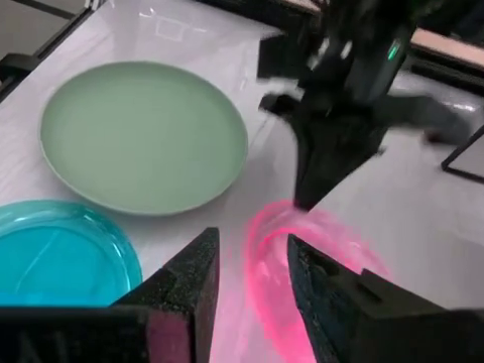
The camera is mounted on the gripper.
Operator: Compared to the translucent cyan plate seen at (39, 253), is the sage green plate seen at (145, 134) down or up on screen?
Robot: up
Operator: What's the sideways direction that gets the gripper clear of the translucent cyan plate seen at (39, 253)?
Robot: right
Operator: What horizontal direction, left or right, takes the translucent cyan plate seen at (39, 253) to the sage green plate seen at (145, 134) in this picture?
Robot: right
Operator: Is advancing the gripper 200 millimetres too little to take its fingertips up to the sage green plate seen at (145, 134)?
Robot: yes
